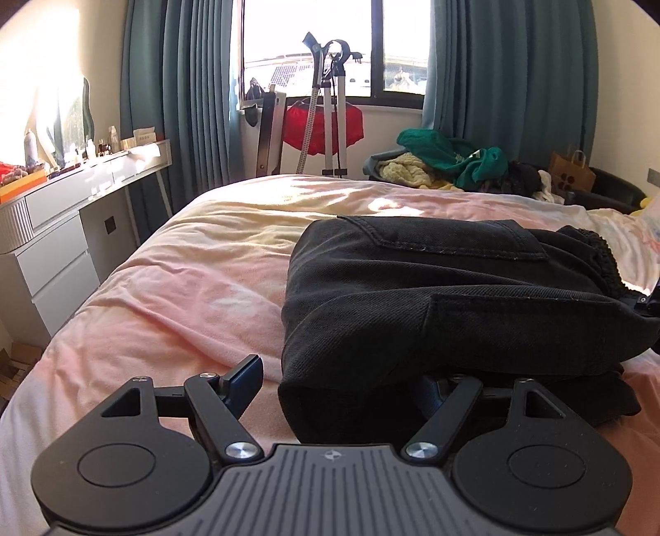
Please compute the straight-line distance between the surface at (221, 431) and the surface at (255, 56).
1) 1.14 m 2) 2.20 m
2) 2.20 m
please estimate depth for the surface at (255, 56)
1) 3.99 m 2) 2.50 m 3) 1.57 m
3) 1.57 m
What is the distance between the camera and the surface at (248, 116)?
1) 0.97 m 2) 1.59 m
2) 1.59 m
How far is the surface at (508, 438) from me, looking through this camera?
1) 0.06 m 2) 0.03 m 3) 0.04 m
1) 0.06 m
